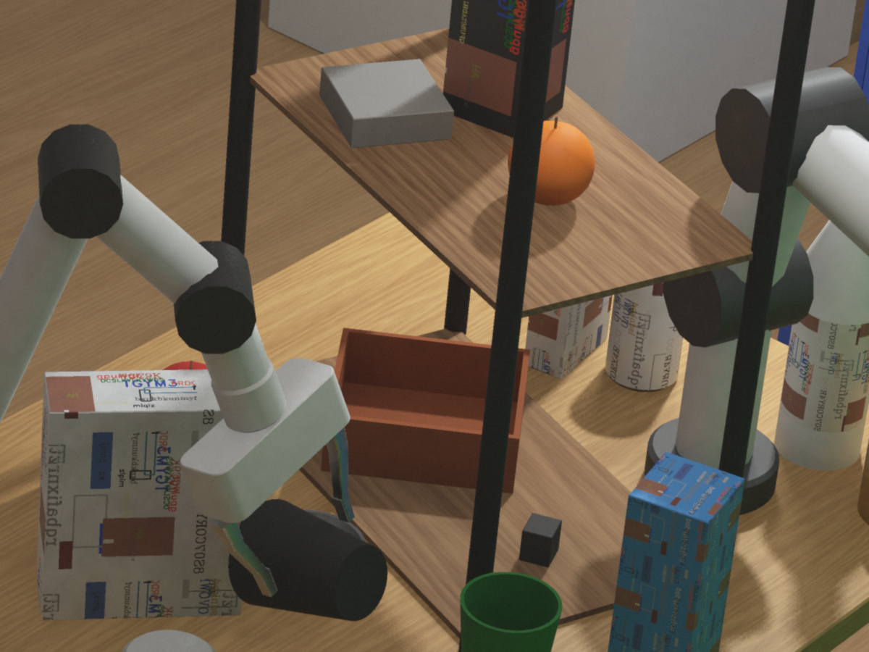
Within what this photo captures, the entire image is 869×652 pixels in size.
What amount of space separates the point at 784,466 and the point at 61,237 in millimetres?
848

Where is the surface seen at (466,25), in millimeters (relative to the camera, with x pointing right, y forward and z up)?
(26, 3177, 244)

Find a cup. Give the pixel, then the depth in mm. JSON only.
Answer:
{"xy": [309, 564], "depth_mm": 2971}

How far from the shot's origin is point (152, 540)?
3097mm

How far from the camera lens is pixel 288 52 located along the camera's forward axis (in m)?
5.25

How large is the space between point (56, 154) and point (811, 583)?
820mm

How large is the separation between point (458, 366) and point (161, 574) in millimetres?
420

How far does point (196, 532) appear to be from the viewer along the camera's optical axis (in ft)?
10.17

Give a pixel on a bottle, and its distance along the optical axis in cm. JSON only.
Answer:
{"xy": [828, 361], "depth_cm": 334.1}

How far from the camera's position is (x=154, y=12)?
531.9 cm

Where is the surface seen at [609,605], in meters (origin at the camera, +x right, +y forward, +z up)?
(0.143, 3.195, -0.228)

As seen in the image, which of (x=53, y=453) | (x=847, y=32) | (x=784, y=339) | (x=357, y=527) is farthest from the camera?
(x=847, y=32)

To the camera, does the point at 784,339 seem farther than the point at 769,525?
Yes

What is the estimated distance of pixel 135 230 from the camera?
2808 millimetres

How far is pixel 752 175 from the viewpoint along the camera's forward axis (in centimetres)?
312.6

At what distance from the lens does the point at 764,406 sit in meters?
3.48

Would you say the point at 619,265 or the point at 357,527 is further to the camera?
the point at 357,527

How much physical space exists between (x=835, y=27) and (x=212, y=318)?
8.538 ft

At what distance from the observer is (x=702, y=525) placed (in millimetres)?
2955
